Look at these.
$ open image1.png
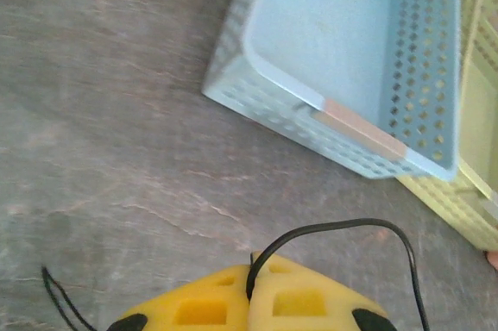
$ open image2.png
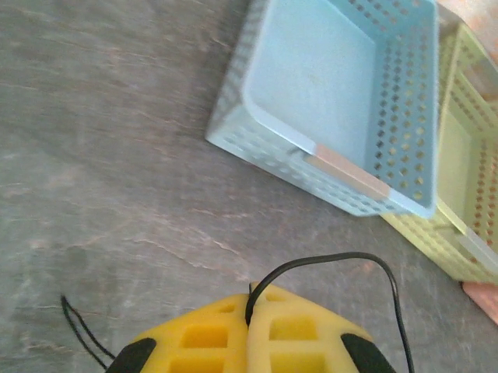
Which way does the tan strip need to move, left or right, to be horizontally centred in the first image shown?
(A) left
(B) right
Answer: (A)
